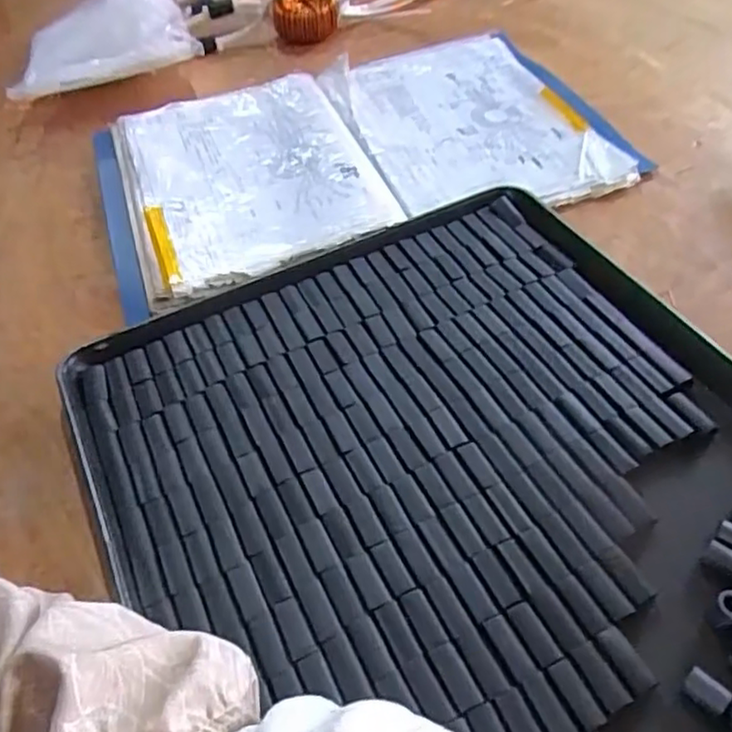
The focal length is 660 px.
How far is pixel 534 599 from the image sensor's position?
13.54 inches

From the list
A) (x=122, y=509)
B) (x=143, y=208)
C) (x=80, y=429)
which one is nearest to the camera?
(x=122, y=509)

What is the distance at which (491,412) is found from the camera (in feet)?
1.384

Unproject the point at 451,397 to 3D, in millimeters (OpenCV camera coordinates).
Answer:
(56, 20, 432)

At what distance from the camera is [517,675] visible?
320 millimetres

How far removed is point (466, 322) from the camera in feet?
1.541

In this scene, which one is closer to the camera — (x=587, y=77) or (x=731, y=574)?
(x=731, y=574)

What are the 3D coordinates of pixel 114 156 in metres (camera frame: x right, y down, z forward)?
(-0.254, -0.211, 0.664)

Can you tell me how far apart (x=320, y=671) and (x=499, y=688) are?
0.287 feet

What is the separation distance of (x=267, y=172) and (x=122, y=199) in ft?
0.459

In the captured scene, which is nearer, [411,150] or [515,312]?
[515,312]

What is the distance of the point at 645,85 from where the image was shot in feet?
2.269

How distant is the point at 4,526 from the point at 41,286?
226 mm

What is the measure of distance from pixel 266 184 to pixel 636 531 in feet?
1.389

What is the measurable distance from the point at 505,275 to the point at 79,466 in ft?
1.070

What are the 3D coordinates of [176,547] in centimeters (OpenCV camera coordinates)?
(-10.9, 10.4, 37.8)

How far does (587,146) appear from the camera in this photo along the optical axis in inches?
23.88

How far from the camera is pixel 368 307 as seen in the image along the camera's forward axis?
488mm

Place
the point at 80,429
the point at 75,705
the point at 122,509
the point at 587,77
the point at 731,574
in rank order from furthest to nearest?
the point at 587,77 > the point at 80,429 > the point at 122,509 > the point at 731,574 > the point at 75,705

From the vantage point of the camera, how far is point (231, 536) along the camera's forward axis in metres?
0.379

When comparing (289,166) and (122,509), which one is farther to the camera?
(289,166)

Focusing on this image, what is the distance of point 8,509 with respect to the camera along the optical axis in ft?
1.378

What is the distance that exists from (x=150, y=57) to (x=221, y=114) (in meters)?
0.135
